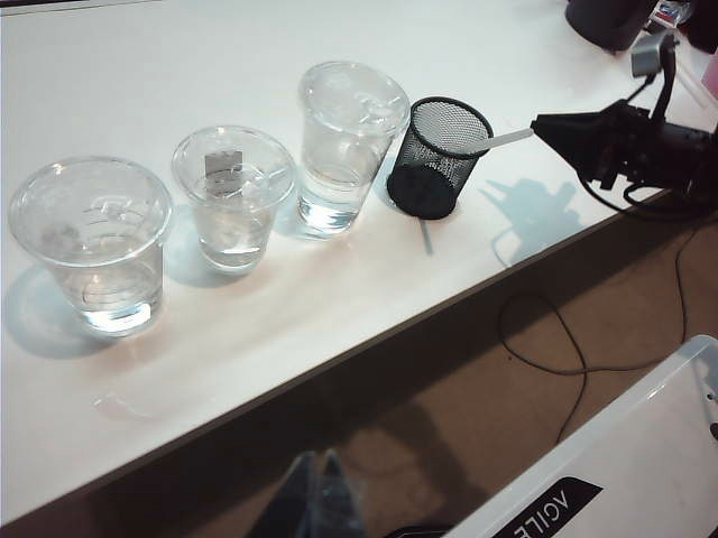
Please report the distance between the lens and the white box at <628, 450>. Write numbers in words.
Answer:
Eighteen inches.
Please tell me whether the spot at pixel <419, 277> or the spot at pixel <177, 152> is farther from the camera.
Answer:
The spot at pixel <419, 277>.
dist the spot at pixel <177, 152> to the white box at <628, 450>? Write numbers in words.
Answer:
Eighteen inches.
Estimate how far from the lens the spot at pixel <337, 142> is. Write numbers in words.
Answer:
Seventeen inches.
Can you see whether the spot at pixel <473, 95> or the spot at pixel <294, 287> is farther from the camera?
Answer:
The spot at pixel <473, 95>.
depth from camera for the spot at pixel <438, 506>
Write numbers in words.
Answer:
Forty-five inches.
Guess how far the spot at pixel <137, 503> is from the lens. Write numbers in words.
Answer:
Forty inches.
